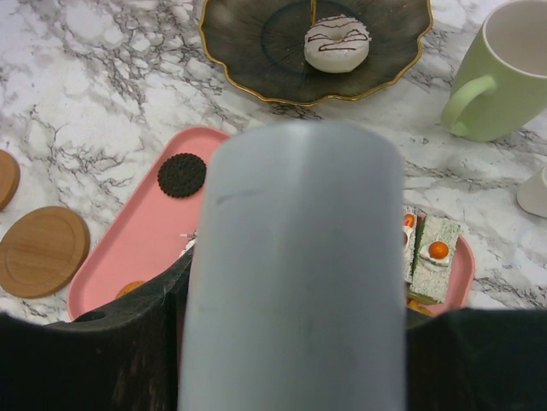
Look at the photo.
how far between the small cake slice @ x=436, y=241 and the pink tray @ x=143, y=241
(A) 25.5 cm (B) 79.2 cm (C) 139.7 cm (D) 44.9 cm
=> A
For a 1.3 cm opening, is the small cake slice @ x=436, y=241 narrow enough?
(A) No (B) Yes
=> A
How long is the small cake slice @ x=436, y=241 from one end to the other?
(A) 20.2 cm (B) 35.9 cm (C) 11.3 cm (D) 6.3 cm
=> D
